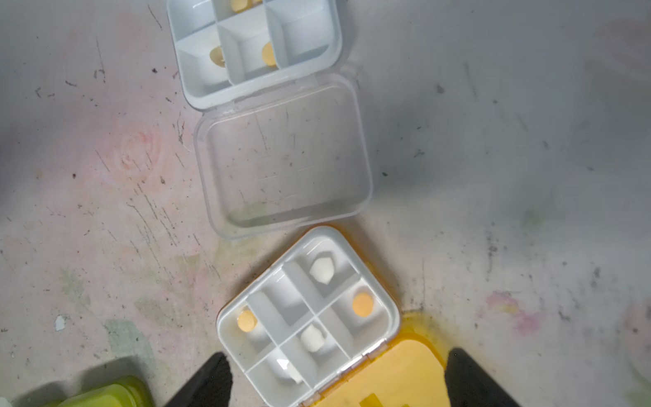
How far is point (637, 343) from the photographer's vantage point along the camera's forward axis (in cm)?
13.3

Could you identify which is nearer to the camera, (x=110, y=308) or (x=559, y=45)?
(x=559, y=45)

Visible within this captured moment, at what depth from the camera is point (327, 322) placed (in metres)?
0.151

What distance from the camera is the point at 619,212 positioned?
132 mm

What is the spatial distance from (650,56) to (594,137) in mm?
40

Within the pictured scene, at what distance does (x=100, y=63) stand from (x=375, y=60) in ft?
0.622

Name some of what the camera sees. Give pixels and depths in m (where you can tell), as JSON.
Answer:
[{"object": "clear box", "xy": [257, 32]}, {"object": "orange box", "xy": [307, 317], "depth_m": 0.151}]

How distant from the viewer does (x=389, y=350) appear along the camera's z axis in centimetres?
15.4

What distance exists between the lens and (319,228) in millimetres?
153

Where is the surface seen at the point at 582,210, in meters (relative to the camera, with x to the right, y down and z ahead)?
(0.127, 0.003, 0.135)

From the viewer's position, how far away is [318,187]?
16.5 centimetres

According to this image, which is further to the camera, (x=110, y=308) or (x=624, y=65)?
(x=110, y=308)

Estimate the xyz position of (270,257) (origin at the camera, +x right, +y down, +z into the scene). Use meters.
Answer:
(-0.034, 0.032, 0.175)

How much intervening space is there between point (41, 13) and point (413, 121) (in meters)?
0.274

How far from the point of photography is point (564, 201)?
13.7 cm

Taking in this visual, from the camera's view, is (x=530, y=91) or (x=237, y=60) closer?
(x=530, y=91)

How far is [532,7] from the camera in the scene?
13.5cm

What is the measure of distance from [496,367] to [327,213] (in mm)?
120
